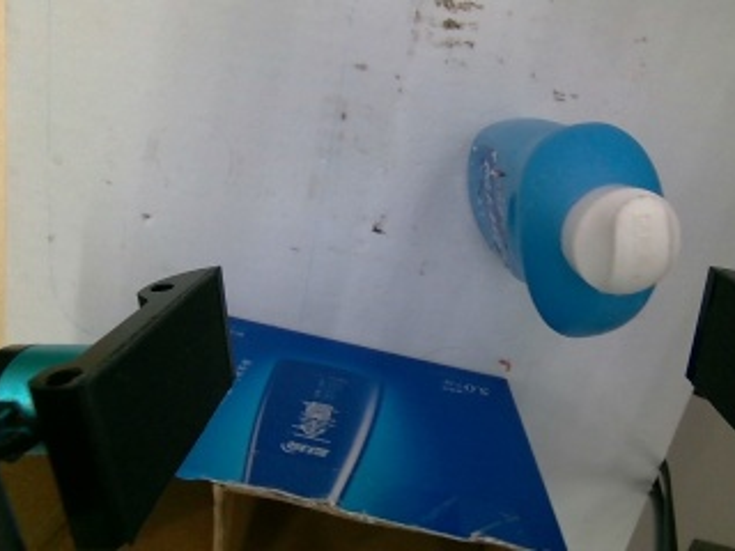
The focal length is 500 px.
Need depth of the white cap from the camera.
A: 30.2 centimetres B: 14.0 centimetres C: 140.9 centimetres D: 65.3 centimetres
Answer: B
Who's farther from the camera here, the blue bottle at (x=575, y=216) or the box?
A: the box B: the blue bottle
Answer: A
What's the spatial distance between the blue bottle at (x=575, y=216) and the box at (x=359, y=432)?
A: 5.4 centimetres B: 3.1 centimetres C: 16.4 centimetres D: 9.4 centimetres
Answer: C
Estimate the white cap's real width, not how big it looks in the image.
A: 26.1 centimetres B: 12.9 centimetres C: 3.1 centimetres D: 6.4 centimetres
Answer: C
